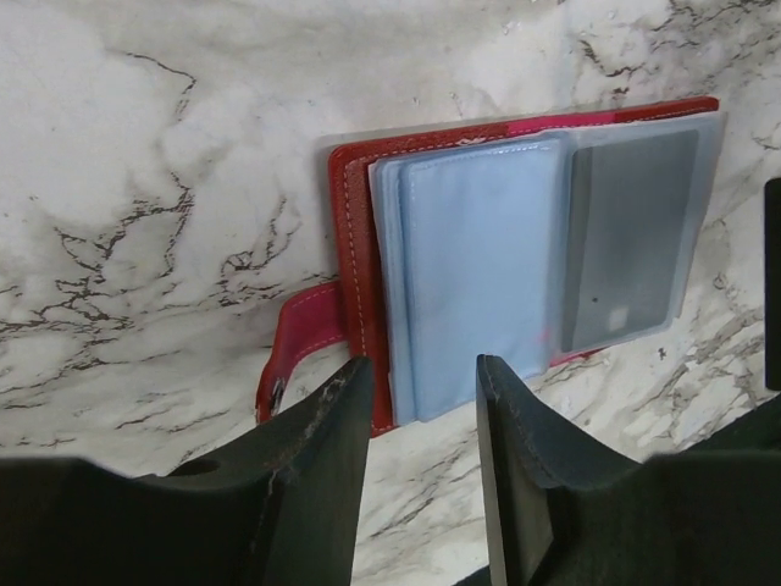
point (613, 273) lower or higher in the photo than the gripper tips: higher
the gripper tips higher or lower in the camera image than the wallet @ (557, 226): lower
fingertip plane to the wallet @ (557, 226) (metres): 0.057
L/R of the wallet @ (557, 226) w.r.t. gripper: right
